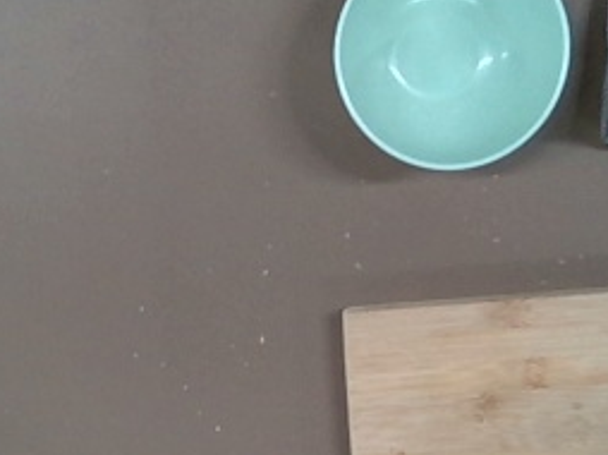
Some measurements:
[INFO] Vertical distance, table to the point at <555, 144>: 0.0 centimeters
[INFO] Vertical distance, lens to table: 54.1 centimeters
